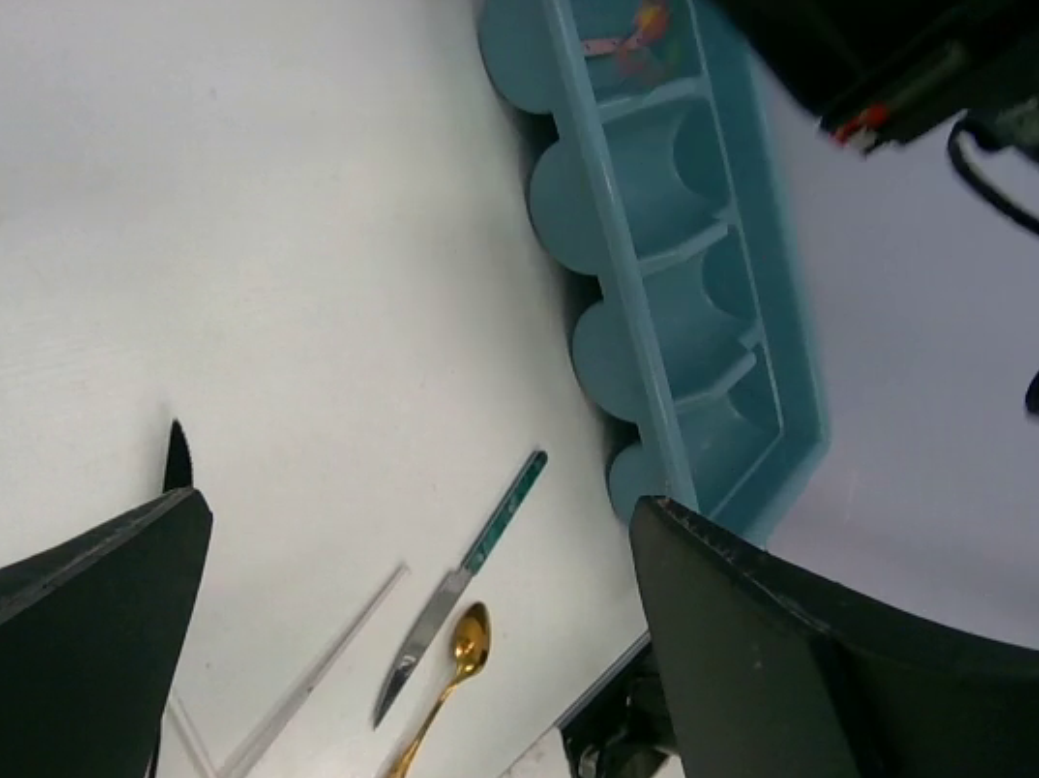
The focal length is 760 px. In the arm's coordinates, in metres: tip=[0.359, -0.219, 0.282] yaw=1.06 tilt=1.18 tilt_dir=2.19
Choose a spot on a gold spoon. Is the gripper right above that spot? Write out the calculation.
Gold spoon: pixel (471, 633)
Where the gripper would land: (12, 501)
Error right in the picture ≈ 0.287 m
Error up in the picture ≈ -0.088 m
Picture right, in the arm's axes = (cos(yaw), sin(yaw)) = (cos(1.06), sin(1.06)) = (0.489, 0.872)
Picture up, in the arm's axes = (-sin(yaw), cos(yaw)) = (-0.872, 0.489)
Move = error right × picture right + error up × picture up = 0.287 × (0.489, 0.872) + (-0.088) × (-0.872, 0.489) = (0.217, 0.207) m
New position = tip + move = (0.359, -0.219) + (0.217, 0.207) = (0.576, -0.012) m
Length of the move = √(0.217² + 0.207²) = 0.300 m
Lined up (within 0.02 m)? 0.300 ≥ 0.02, so no
